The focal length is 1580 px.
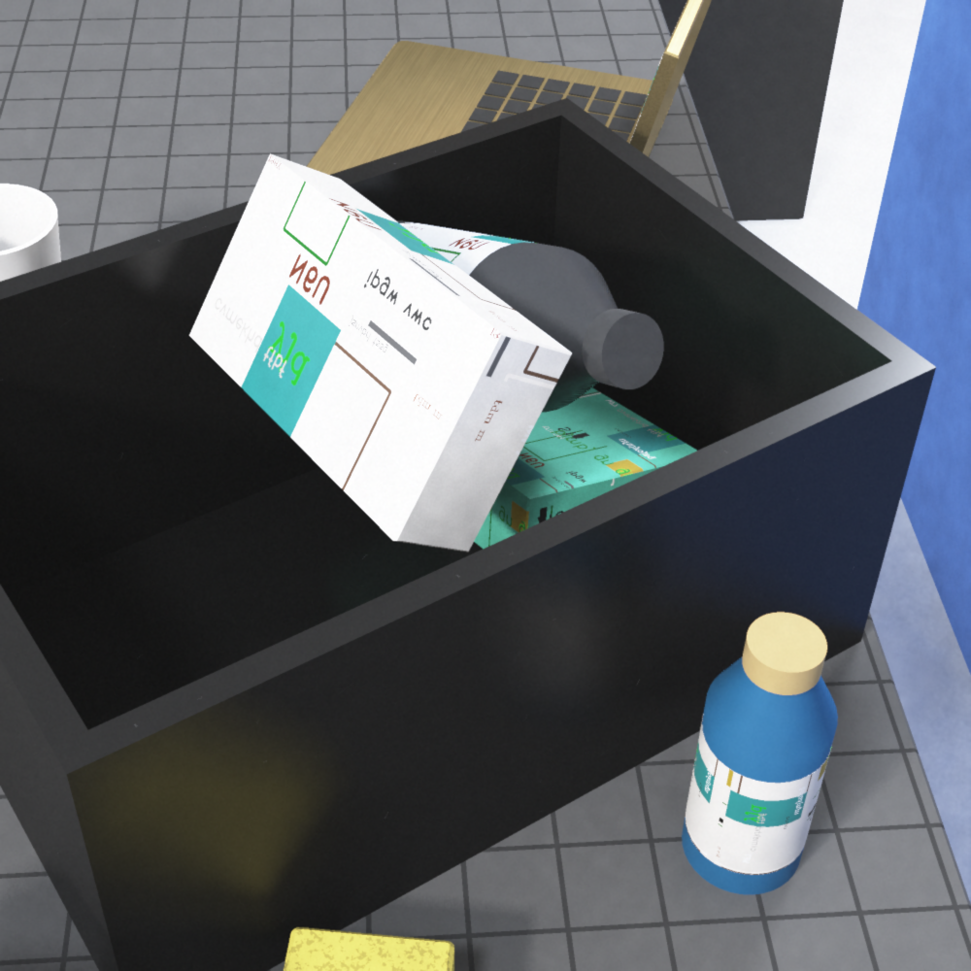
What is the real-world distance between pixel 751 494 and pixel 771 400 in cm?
11.9

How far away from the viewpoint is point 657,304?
0.783 m

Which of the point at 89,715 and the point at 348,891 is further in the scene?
the point at 89,715

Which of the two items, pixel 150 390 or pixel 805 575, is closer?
pixel 805 575

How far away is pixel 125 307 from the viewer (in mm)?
710

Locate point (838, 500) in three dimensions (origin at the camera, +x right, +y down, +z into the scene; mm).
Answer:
(150, 6, 669)

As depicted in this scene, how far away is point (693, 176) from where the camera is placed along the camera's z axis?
1072mm

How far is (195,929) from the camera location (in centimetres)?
58.4

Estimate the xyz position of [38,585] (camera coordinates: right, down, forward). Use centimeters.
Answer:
(-22.1, 4.9, 77.8)

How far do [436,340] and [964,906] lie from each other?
1.062 feet

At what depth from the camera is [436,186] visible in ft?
2.540

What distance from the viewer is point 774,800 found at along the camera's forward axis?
24.21 inches

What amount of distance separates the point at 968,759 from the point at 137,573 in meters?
0.952

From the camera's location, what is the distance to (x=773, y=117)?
2019mm

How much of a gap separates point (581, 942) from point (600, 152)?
375 millimetres

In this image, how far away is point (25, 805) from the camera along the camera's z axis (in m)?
0.632

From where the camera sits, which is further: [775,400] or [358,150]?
[358,150]
